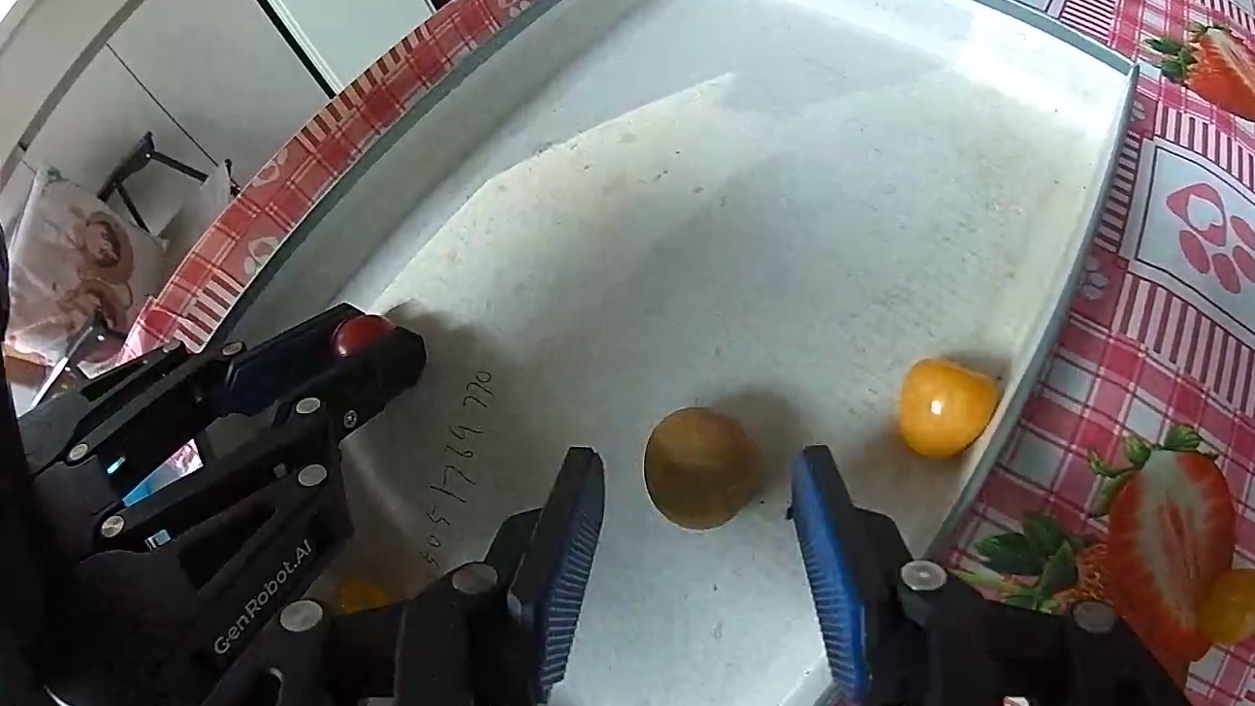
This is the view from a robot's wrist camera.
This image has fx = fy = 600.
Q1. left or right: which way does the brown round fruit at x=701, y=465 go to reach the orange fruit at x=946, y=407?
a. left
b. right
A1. b

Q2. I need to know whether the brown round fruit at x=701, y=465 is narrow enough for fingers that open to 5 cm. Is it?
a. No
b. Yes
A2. b

